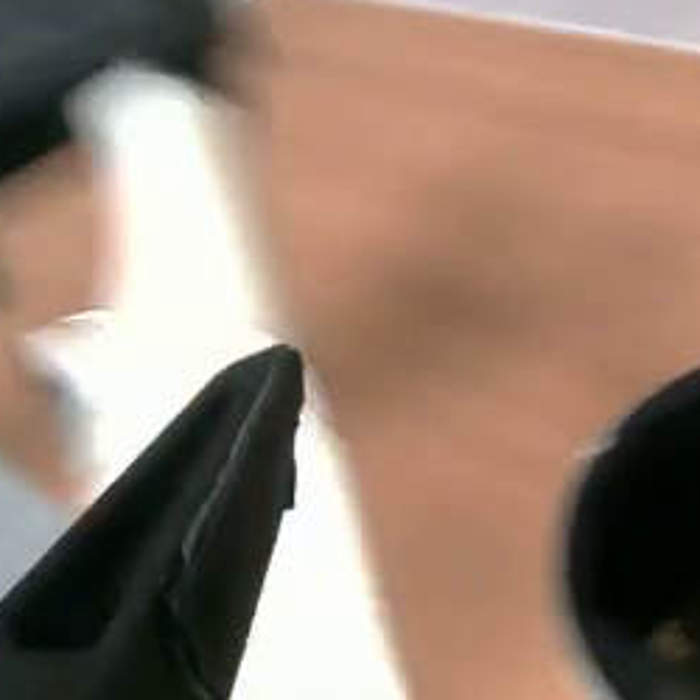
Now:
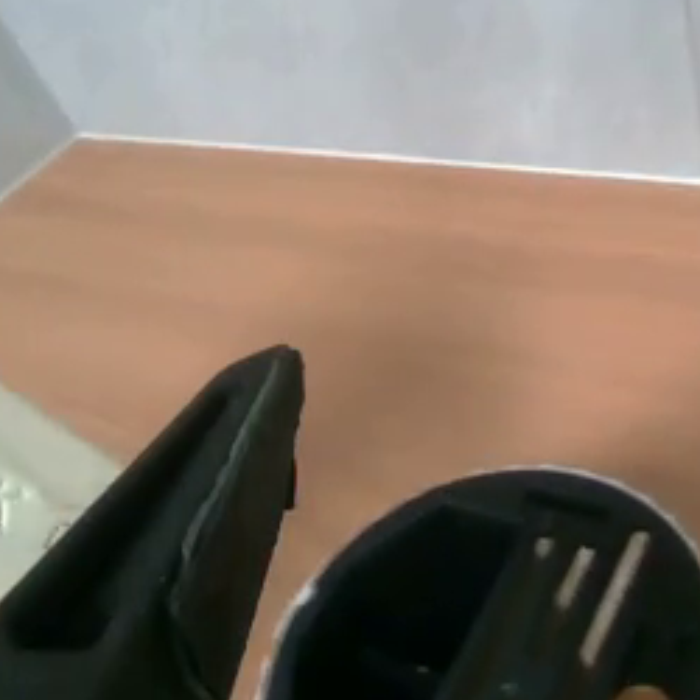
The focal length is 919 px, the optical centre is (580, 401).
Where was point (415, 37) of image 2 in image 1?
out of view
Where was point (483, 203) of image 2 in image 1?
[686, 88]
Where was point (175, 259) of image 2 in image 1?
[359, 115]
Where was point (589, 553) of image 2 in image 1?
out of view
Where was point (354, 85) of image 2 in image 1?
out of view
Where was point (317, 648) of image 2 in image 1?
[603, 504]
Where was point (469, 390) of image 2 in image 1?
[665, 279]
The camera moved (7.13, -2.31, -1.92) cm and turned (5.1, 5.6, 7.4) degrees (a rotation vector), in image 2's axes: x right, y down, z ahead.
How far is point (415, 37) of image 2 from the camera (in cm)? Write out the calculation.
Same point in image 1: out of view, so can't triangulate
Depth by eye ≈ 76.4 cm
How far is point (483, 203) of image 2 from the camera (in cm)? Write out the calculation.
Same point in image 1: (686, 88)
Lens distortion: small
With the camera's turn undone = (686, 88) rotated by (-5.1, -5.6, -7.4) degrees = (560, 173)
Parallax in x = 560 - 483 = 77 px
Pixels from centre = 560 - 580 = -20 px
Depth = (focal length · move right - pixels from centre · move ahead) / parallax = (919 · 7.13 - (-20) · (-1.92)) / 77 = (6552.47 - 38.4) / 77 = 6514.07 / 77 = 84.6 cm
